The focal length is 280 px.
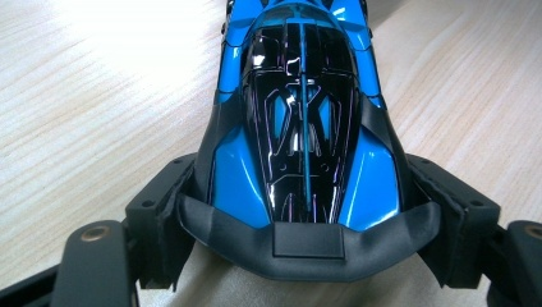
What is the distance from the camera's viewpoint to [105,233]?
6.0 centimetres

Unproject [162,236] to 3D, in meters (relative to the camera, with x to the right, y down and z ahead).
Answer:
(-0.025, 0.019, 0.064)

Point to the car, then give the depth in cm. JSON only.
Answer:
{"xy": [301, 122], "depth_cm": 7.5}

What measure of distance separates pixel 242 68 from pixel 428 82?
102 millimetres

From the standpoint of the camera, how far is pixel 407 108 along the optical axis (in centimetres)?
13.1

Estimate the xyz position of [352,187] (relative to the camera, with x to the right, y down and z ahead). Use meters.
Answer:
(0.021, 0.009, 0.072)

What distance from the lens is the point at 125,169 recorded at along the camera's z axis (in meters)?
0.114

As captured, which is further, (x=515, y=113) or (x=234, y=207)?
(x=515, y=113)

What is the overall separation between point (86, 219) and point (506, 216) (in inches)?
6.26

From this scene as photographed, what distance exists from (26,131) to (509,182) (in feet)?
0.682

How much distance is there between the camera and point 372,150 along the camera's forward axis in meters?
0.076

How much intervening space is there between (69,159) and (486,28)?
22.9 cm

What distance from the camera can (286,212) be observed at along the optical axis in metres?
0.068

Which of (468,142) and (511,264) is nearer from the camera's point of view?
(511,264)

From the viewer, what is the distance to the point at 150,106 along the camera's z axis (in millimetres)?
130

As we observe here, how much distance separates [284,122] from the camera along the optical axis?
7.6 centimetres

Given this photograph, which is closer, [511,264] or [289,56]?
[511,264]

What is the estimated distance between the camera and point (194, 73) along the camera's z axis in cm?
14.1
